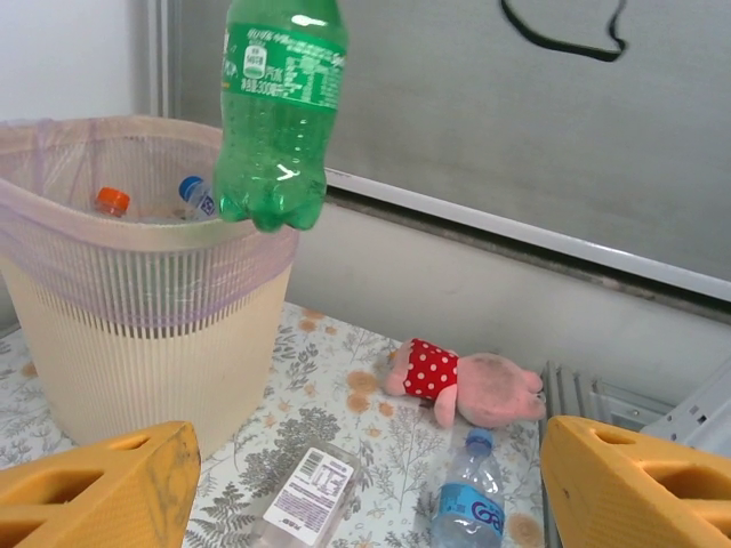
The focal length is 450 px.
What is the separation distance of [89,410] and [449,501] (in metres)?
0.354

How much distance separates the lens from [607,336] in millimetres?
763

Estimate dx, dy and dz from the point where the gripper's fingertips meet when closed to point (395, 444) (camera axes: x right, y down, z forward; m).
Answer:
(0.042, 0.176, 0.461)

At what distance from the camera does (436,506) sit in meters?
0.460

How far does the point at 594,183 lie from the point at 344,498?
0.551 meters

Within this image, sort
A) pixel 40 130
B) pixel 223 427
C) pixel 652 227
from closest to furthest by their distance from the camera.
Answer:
pixel 40 130 < pixel 223 427 < pixel 652 227

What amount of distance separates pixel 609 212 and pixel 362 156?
39.1 centimetres

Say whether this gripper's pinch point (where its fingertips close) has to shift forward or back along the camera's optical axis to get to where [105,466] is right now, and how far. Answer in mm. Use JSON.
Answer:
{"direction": "back", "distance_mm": 22}

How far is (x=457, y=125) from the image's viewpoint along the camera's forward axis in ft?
2.226

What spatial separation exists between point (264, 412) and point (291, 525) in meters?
0.176

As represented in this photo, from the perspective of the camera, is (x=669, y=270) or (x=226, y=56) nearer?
(x=226, y=56)

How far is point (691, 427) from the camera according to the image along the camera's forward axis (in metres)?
0.359

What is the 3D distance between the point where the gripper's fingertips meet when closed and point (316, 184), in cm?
17.8

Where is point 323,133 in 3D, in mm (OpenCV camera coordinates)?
(-19, -75, 237)

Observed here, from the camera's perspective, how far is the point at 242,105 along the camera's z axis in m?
0.221

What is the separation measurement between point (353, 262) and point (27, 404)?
0.534 m

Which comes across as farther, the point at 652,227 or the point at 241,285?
the point at 652,227

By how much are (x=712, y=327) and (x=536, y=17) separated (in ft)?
1.793

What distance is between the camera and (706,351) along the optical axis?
72.6 cm

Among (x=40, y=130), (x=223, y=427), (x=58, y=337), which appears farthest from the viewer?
(x=223, y=427)

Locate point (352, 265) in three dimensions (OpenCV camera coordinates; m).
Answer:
(-0.016, -0.017, 0.861)

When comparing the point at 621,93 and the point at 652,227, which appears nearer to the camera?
the point at 621,93

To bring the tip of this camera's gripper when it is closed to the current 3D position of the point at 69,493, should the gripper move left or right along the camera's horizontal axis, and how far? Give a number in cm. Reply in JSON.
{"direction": "left", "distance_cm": 5.0}

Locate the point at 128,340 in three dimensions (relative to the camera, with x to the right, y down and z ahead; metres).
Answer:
(-0.179, 0.051, 0.345)

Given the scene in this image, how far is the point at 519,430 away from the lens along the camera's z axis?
0.616 meters

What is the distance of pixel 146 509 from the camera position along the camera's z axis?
74mm

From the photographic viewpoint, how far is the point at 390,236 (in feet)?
2.659
